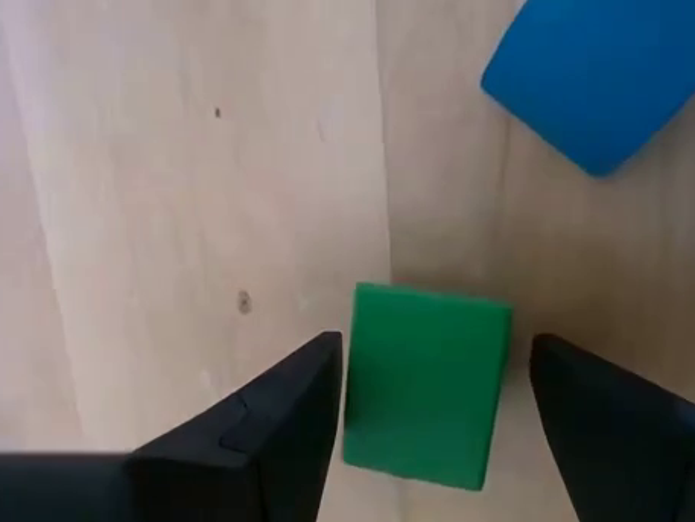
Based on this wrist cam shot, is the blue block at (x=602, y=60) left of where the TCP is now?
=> No.
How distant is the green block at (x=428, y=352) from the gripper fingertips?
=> 0.020 meters.
